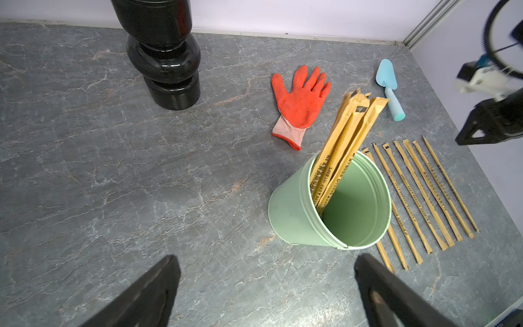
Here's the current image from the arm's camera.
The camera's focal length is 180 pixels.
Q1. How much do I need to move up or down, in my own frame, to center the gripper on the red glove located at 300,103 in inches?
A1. Offset is 0.3 inches up.

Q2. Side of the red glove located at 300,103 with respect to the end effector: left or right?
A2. Right, I think.

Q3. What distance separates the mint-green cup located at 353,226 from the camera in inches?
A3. Estimated at 9.5 inches.

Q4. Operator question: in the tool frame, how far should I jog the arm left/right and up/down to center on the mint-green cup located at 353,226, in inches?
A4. It's 4.6 inches right and 3.6 inches down in the gripper's frame.

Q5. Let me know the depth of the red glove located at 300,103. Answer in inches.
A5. I'd say 16.4 inches.

